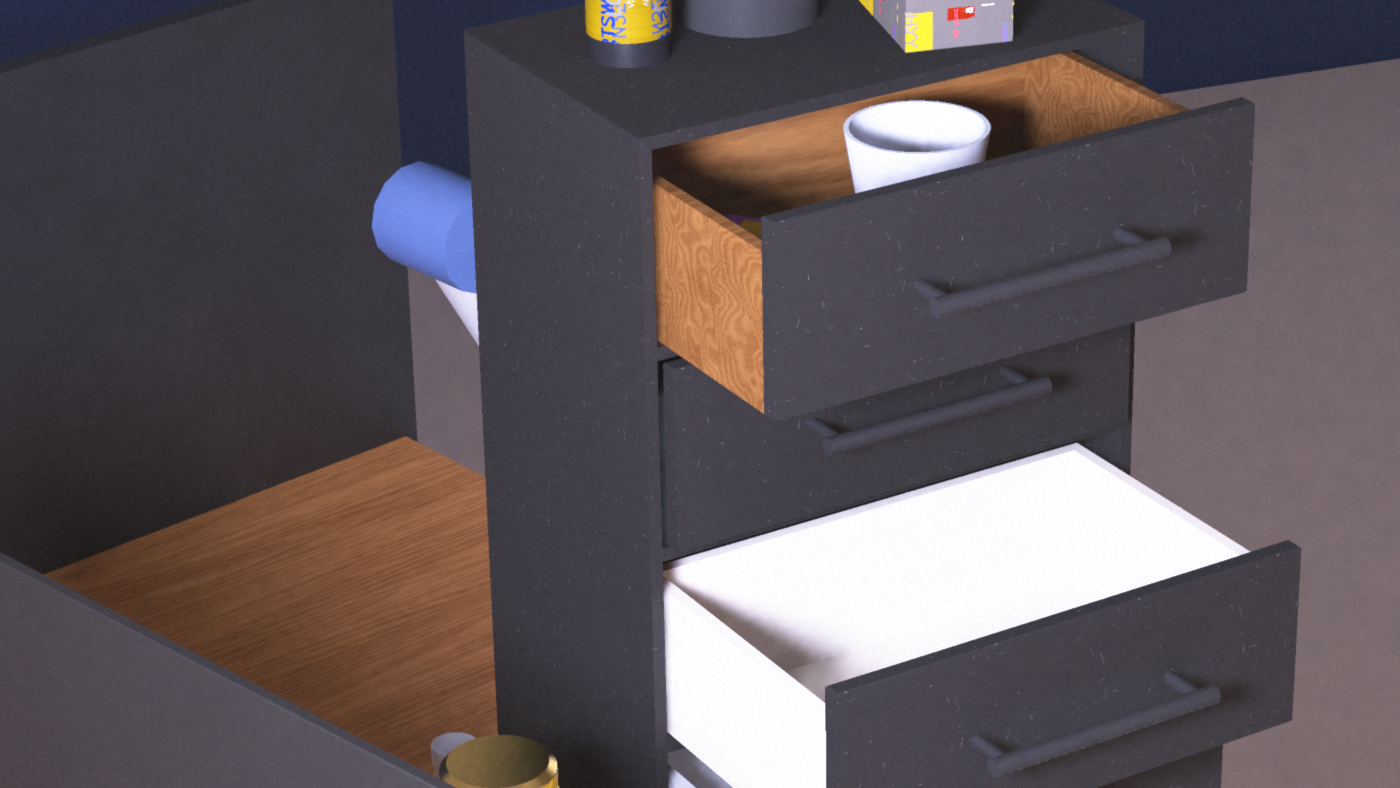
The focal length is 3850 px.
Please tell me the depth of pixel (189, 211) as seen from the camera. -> Estimated at 306 cm.
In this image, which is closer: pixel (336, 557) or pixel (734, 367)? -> It looks like pixel (734, 367) is nearer.
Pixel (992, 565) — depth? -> I'd estimate 242 cm.
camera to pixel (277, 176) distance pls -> Its depth is about 311 cm.
